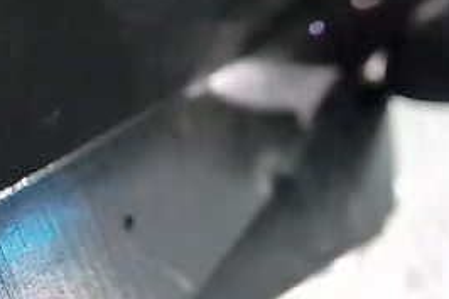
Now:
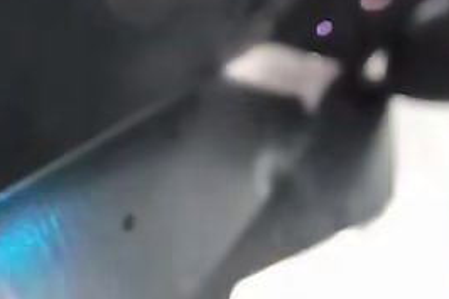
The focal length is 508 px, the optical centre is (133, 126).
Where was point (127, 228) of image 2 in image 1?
moved
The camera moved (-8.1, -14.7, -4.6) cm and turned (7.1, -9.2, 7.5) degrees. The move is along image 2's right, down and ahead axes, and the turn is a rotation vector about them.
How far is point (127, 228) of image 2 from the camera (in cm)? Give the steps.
Match in image 1: it moved, so can't triangulate
Estimated depth: about 9.9 cm
